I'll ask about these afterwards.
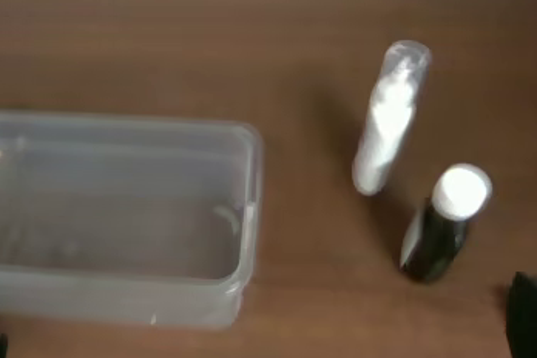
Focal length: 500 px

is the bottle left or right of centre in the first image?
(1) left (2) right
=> 2
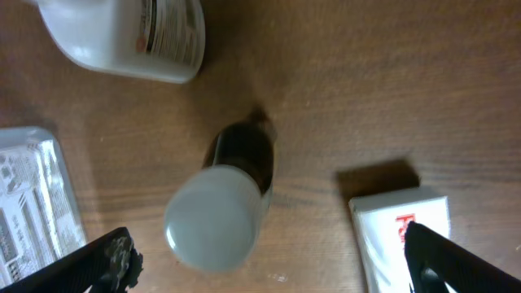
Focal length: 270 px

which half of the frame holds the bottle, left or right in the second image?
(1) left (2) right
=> 1
